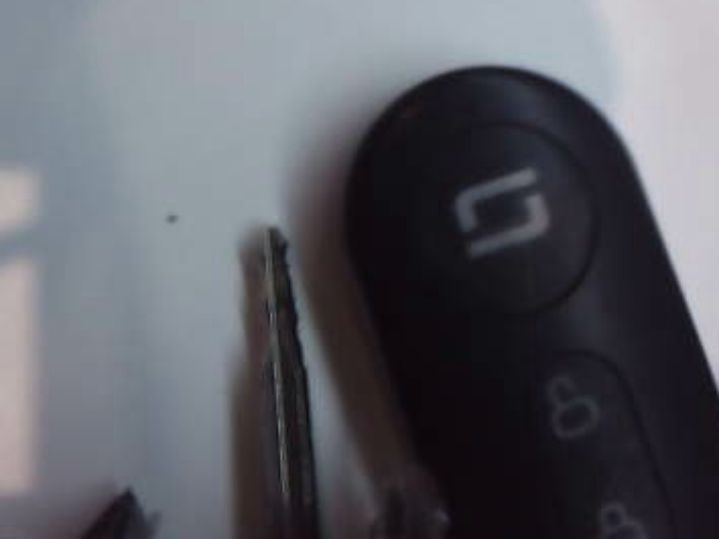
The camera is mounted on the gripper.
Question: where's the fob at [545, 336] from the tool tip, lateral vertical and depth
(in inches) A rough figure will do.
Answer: Right 1 inch, up 1 inch, forward 0 inches.

